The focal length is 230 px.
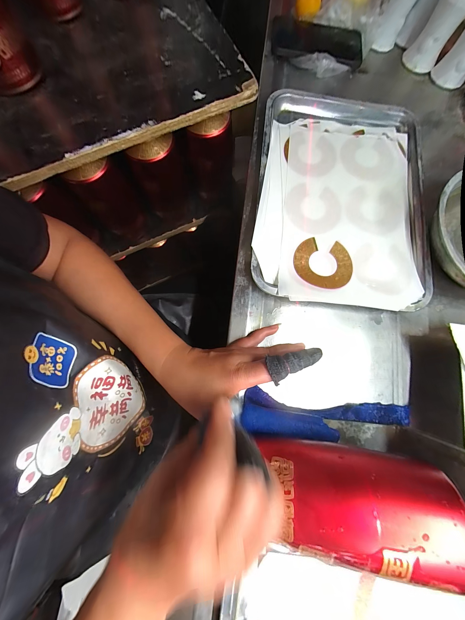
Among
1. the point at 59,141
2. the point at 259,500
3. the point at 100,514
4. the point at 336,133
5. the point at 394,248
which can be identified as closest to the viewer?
the point at 259,500

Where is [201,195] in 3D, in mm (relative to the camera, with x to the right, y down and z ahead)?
(-62, -229, 450)

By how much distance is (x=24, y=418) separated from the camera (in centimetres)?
14.0

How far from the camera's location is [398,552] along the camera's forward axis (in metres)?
0.153

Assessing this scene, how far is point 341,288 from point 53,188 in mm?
450

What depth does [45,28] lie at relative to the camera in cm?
32.0

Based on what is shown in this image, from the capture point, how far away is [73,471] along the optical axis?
17.7cm

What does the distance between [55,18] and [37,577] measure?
62.6cm

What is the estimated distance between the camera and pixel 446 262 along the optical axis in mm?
312

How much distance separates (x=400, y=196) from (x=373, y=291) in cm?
17.0

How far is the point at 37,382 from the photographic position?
0.154 metres

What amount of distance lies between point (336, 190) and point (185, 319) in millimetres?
337

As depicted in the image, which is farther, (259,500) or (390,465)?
(390,465)

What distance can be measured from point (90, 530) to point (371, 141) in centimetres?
61.8

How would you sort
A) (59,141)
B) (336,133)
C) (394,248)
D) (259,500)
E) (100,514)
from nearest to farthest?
(259,500) → (100,514) → (59,141) → (394,248) → (336,133)

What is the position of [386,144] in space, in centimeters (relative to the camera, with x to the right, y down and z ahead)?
(25.6, -27.5, 37.5)

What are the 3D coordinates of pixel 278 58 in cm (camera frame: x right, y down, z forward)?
(8.2, -45.2, 40.5)

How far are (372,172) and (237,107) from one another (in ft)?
0.769

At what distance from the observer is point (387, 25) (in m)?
0.411

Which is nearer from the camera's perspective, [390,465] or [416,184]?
[390,465]

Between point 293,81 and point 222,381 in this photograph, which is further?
point 293,81

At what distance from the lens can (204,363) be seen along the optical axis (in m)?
0.235

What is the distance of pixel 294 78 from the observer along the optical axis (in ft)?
1.315
